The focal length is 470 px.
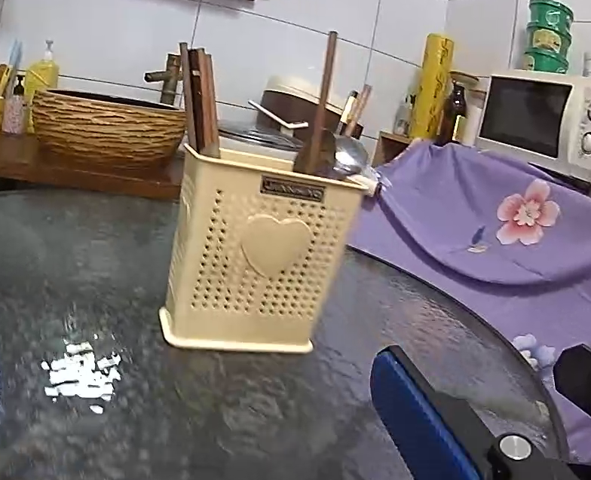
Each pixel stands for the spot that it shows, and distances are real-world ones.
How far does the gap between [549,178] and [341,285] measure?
67.9 centimetres

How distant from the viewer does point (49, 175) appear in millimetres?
833

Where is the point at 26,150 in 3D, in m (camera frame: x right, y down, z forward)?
(-0.614, -0.208, 0.921)

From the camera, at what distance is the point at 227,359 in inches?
14.46

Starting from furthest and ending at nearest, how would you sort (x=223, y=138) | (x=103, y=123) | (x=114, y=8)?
1. (x=114, y=8)
2. (x=223, y=138)
3. (x=103, y=123)

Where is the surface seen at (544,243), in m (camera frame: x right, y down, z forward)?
(0.529, 0.013, 0.871)

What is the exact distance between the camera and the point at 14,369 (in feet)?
0.867

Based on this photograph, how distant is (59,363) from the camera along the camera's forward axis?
291 mm

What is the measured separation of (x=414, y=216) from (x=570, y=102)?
49.5 centimetres

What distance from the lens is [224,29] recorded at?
1.295 m

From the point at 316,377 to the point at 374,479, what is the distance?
12.0cm

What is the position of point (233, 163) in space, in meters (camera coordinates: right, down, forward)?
(-0.043, -0.053, 0.319)

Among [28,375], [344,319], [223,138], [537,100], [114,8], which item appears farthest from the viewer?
[114,8]

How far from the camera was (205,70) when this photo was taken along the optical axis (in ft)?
1.197

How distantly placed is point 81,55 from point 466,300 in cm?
120.0

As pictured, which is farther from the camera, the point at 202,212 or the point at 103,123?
the point at 103,123

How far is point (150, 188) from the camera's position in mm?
910

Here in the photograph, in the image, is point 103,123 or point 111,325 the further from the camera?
point 103,123

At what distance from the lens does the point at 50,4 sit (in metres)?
1.081

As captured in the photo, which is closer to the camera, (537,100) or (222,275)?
(222,275)

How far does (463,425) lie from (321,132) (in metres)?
0.327

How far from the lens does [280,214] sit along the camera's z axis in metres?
0.350

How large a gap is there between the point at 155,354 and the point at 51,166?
0.679 meters
